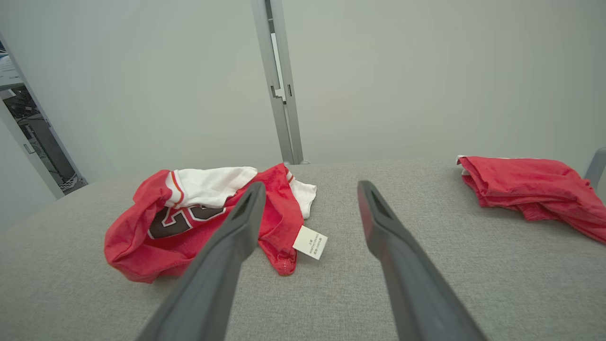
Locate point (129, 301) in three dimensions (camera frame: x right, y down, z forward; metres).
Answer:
(-0.192, 0.148, 0.254)

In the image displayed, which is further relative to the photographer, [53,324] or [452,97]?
[452,97]

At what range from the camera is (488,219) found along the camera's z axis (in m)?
0.292

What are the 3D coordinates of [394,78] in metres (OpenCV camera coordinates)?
(0.265, -0.258, 0.668)

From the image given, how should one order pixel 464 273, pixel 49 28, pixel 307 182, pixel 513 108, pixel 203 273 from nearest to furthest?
1. pixel 203 273
2. pixel 464 273
3. pixel 307 182
4. pixel 513 108
5. pixel 49 28

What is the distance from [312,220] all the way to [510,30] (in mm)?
717

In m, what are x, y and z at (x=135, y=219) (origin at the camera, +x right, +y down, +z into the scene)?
(-0.153, 0.047, 0.212)

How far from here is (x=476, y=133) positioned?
70.5 cm

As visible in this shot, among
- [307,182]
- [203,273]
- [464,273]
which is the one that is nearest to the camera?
[203,273]

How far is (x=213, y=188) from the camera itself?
32.3 cm

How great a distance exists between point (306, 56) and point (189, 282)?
0.711m

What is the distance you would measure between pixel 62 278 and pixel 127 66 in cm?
72.9

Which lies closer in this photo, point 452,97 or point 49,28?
point 452,97

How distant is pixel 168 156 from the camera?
2.995ft

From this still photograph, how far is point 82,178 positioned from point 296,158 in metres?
1.009

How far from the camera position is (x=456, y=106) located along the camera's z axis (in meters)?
0.678

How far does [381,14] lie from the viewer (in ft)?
1.975

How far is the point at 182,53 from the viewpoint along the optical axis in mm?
723

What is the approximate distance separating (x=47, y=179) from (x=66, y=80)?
1.204 feet

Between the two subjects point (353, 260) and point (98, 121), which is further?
point (98, 121)

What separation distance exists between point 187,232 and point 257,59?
581 mm

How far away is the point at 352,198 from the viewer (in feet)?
1.190

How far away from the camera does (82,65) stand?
30.94 inches
